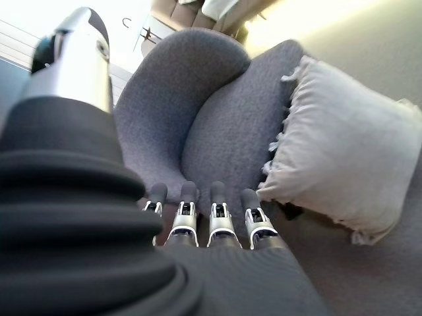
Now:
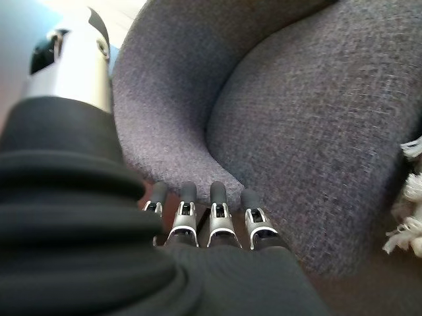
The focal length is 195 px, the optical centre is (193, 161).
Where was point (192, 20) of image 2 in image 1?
[163, 86]
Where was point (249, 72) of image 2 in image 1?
[203, 116]
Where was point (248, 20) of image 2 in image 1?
[198, 84]
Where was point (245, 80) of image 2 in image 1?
[201, 122]
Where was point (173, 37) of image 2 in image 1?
[151, 98]
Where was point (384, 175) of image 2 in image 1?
[258, 170]
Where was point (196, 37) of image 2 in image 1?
[166, 96]
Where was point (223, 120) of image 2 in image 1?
[189, 150]
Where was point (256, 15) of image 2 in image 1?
[201, 81]
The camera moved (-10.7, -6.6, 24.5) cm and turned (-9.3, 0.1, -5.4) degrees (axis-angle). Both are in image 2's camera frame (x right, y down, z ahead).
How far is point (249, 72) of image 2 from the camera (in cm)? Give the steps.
Match in image 1: (203, 116)
Lens distortion: small
Corrected for the turn = (203, 116) rotated by (9.3, -0.1, 5.4) degrees = (209, 82)
Disparity in x = 209 - 249 = -40 px
Pixels from centre = 209 - 193 = 16 px
Depth = (focal length * move right - pixels from centre * move ahead) / disparity = (195 * (-10.7) - 16 * 24.5) / (-40) = (-2086.5 - 392) / (-40) = -2478.5 / (-40) = 62.0 cm
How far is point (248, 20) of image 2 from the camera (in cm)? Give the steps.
Match in image 1: (198, 84)
Lens distortion: small
Corrected for the turn = (198, 84) rotated by (9.3, -0.1, 5.4) degrees = (207, 45)
Disparity in x = 207 - 248 = -41 px
Pixels from centre = 207 - 193 = 14 px
Depth = (focal length * move right - pixels from centre * move ahead) / disparity = (195 * (-10.7) - 14 * 24.5) / (-41) = (-2086.5 - 343) / (-41) = -2429.5 / (-41) = 59.3 cm
